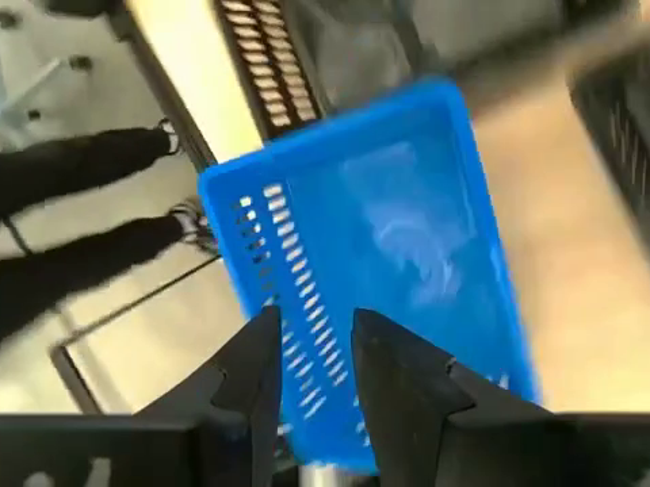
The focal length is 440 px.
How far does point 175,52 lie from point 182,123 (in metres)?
0.047

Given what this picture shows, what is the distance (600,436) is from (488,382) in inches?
1.27

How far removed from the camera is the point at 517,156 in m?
0.192

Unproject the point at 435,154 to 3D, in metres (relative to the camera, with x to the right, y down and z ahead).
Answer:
(0.048, -0.039, 0.201)

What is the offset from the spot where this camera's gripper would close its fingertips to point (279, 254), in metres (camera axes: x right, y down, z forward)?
(-0.023, -0.013, 0.114)

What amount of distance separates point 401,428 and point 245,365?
3.0cm

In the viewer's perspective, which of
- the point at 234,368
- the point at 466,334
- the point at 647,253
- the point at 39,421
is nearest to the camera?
the point at 39,421

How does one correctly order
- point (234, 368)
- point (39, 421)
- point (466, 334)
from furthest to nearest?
point (466, 334) > point (234, 368) > point (39, 421)

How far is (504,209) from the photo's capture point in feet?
0.661

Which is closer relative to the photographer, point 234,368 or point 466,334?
point 234,368

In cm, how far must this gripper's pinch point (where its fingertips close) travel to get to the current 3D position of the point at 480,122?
12.8

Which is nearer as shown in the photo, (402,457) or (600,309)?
(402,457)

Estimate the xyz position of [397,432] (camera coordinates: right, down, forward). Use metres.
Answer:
(0.013, 0.034, 0.080)

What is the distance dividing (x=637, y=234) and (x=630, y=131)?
0.135ft

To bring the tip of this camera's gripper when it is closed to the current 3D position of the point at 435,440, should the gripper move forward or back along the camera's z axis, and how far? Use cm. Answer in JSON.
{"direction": "back", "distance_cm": 4.4}

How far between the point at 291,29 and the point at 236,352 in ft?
0.737

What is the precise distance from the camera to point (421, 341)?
0.087 metres

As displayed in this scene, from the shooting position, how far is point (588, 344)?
20.7 cm

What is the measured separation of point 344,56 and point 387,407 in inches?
8.37

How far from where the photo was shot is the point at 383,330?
0.092 metres

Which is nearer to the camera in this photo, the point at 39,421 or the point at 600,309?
the point at 39,421

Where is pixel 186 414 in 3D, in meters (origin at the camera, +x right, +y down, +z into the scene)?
(-0.018, 0.022, 0.055)

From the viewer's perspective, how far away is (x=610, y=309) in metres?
0.199

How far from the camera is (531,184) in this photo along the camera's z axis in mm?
194

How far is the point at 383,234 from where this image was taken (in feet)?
0.736

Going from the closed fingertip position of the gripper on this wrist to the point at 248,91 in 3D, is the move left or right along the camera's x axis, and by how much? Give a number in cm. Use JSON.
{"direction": "left", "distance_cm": 3.8}

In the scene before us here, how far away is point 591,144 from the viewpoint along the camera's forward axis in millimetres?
181
